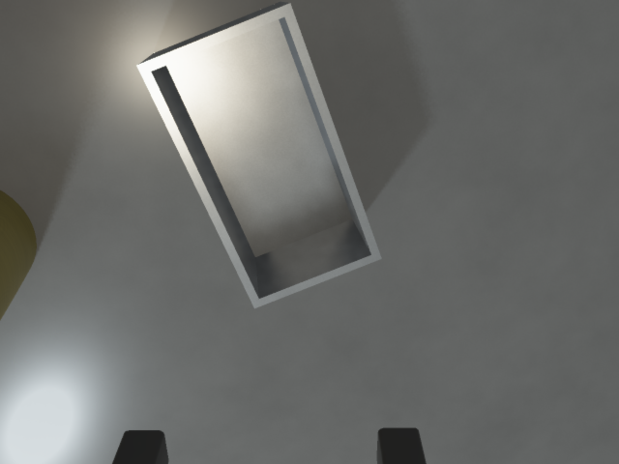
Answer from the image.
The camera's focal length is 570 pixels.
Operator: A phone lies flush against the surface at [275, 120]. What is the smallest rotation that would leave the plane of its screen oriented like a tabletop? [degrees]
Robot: 0
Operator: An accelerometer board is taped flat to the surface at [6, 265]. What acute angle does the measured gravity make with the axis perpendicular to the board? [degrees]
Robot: 87
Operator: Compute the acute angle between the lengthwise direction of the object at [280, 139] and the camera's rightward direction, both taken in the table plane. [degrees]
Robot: 70
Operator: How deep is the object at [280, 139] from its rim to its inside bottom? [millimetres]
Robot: 53
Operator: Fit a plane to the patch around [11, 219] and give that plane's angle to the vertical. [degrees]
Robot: 3
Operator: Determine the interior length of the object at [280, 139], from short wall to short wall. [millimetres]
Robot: 126
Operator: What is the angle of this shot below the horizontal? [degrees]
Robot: 66
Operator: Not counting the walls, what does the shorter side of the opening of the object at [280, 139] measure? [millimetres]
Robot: 64
